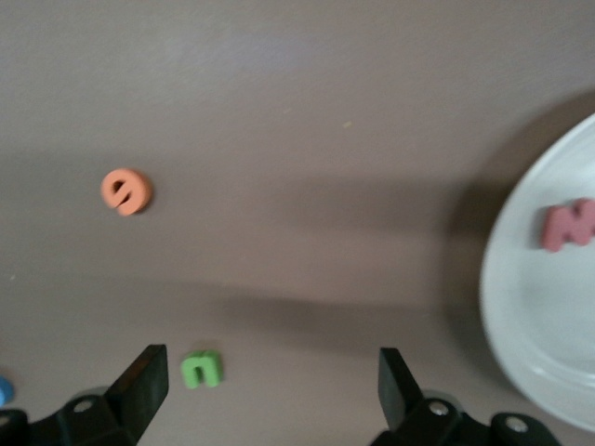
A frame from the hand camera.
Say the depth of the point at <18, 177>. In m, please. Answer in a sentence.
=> The camera is separated from the point at <18, 177> by 0.221 m.
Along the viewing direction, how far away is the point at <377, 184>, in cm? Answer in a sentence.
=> Relative to the camera, the point at <377, 184> sits at a depth of 20.3 cm.
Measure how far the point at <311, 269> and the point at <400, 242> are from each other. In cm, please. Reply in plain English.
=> Straight-line distance, the point at <311, 269> to the point at <400, 242>: 5.5 cm.
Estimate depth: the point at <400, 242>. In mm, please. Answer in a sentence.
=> The z-distance from the camera to the point at <400, 242> is 211 mm.
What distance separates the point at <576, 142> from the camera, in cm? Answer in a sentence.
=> From where the picture was taken, the point at <576, 142> is about 17.4 cm away.
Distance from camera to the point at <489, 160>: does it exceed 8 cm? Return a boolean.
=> true
